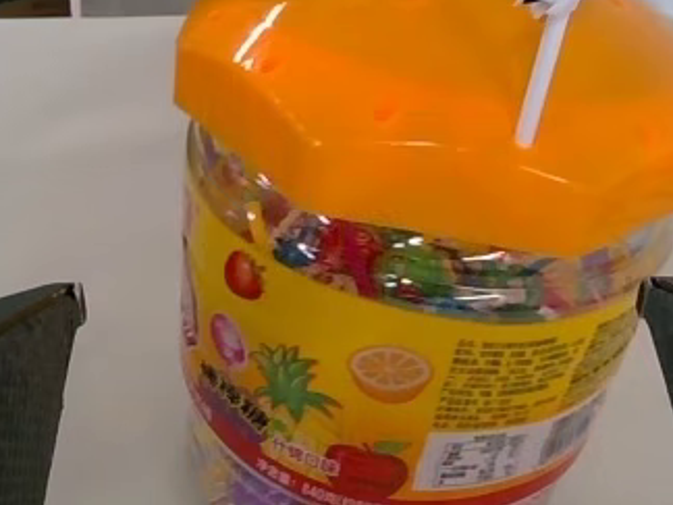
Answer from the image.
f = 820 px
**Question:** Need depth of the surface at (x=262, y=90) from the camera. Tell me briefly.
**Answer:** Looks like 179 mm.

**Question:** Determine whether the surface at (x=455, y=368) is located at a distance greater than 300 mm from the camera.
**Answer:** No

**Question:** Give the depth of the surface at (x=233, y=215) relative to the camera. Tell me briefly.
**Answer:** It's roughly 203 mm from the lens.

